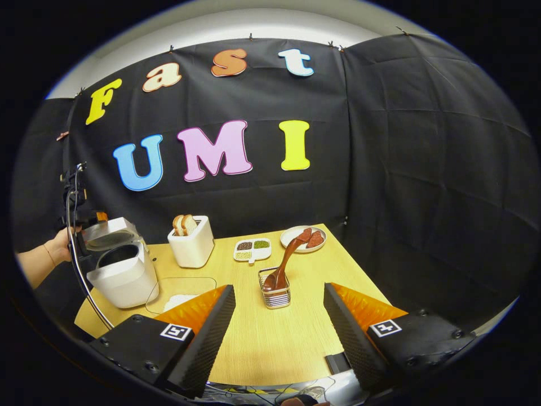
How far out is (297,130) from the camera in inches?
34.88

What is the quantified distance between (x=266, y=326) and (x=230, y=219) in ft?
2.286

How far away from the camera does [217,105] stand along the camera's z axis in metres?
0.777

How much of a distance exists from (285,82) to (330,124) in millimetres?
384

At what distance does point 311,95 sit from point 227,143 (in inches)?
22.21

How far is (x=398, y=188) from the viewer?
722 millimetres

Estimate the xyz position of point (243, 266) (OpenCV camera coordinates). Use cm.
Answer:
(-10.5, 27.8, 65.8)

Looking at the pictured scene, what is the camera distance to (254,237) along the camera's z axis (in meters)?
0.864

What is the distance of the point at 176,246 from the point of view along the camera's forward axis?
617mm

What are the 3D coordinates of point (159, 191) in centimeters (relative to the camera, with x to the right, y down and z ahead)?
(-60.7, -7.5, 85.6)

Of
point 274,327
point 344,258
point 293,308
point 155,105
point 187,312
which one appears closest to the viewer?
point 187,312

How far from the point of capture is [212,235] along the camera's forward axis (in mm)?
808

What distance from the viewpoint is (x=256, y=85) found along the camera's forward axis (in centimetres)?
77.6

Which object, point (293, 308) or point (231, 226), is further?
point (231, 226)

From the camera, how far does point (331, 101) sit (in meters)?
0.858

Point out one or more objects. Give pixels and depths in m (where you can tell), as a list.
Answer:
- yellow wooden counter (276, 333): 0.347 m
- wooden spoon (284, 261): 0.470 m
- chopstick holder (275, 294): 0.423 m
- rice cooker (123, 275)

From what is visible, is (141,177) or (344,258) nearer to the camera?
(344,258)

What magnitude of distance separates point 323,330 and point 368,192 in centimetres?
82.9
